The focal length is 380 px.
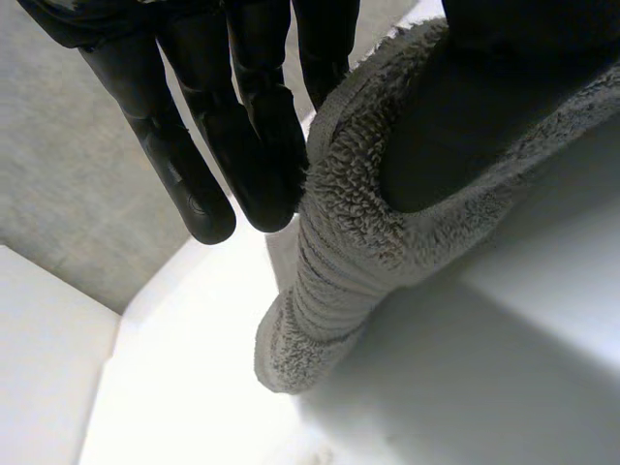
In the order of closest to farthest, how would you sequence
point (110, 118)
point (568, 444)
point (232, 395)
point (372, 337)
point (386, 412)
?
point (568, 444) < point (386, 412) < point (372, 337) < point (232, 395) < point (110, 118)

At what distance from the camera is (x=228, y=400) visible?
11.59 inches

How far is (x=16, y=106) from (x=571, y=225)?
28.41 inches

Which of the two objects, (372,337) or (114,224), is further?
(114,224)

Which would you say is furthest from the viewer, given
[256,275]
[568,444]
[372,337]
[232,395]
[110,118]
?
[110,118]

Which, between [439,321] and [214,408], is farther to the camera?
[214,408]

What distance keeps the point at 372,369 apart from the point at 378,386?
0.011m

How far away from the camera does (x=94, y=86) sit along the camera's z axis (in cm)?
59.8

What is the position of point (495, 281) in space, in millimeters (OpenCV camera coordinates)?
(100, 25, 204)

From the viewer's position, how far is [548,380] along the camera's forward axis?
15.9 cm

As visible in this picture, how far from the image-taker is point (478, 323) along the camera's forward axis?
196mm

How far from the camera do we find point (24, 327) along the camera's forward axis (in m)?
0.507

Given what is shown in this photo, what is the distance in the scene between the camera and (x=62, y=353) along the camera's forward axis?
519 millimetres

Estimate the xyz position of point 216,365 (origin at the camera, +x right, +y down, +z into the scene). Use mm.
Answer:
(-85, 117, 341)

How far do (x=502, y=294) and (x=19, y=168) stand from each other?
708 millimetres

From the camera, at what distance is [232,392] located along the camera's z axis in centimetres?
29.7

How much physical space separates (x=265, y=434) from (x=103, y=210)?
56.1cm

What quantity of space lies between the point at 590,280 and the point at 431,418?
0.097m

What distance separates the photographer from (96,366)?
0.545m

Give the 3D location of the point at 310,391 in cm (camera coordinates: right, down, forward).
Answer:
(0.0, 9.8, 23.9)

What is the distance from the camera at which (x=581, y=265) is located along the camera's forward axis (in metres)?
0.179

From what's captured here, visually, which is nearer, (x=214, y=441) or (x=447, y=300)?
(x=447, y=300)

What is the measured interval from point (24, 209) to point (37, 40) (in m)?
0.264
